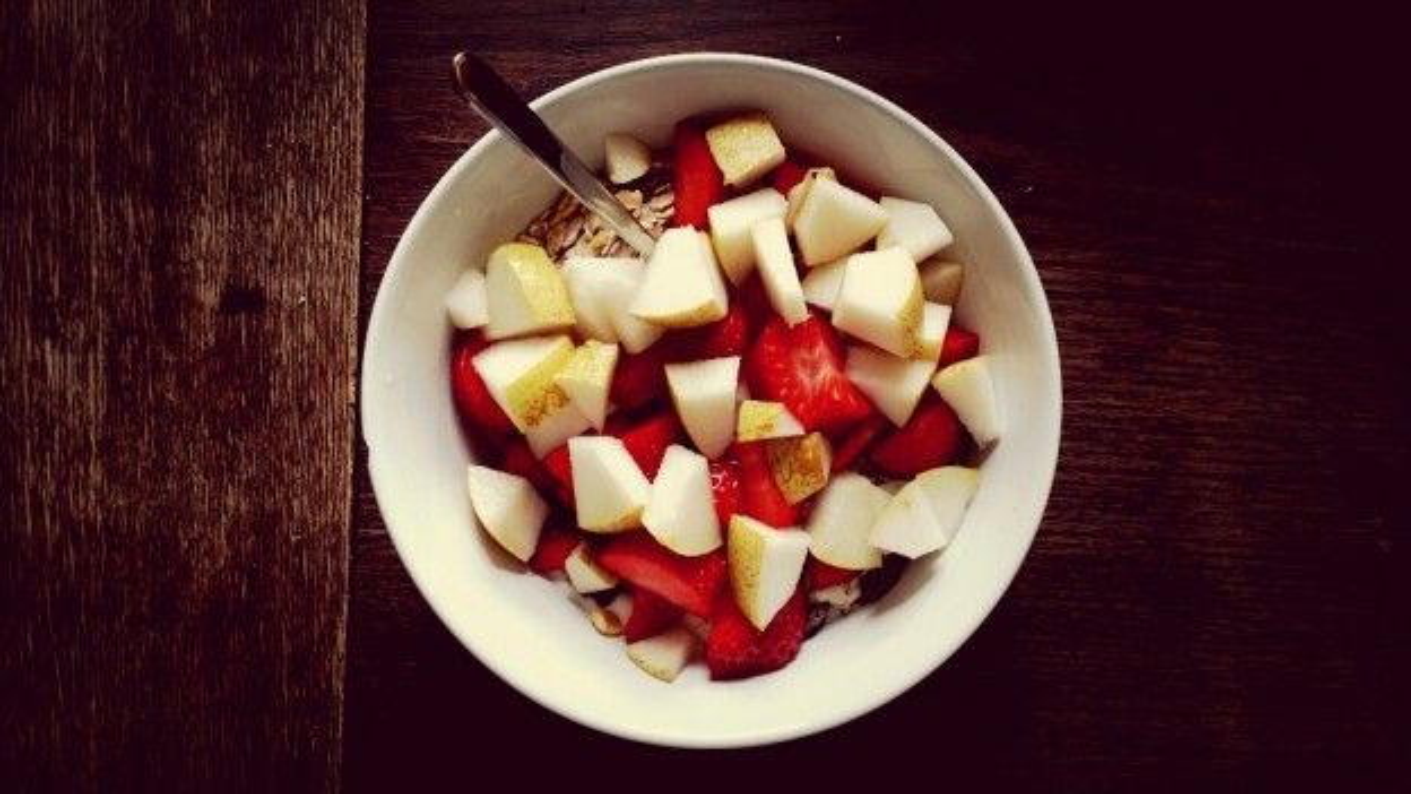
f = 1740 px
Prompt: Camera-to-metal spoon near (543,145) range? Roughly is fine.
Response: 0.40 m.

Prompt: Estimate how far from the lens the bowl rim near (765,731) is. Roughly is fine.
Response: 0.41 m.

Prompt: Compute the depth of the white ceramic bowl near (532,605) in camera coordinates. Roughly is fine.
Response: 0.44 m.

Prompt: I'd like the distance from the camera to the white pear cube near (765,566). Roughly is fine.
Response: 0.41 m.

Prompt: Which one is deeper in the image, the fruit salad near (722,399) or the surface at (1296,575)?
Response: The surface at (1296,575).

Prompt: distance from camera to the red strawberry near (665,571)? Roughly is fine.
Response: 0.42 m.

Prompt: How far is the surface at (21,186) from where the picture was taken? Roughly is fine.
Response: 0.47 m.

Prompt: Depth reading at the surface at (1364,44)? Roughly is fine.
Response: 0.48 m.

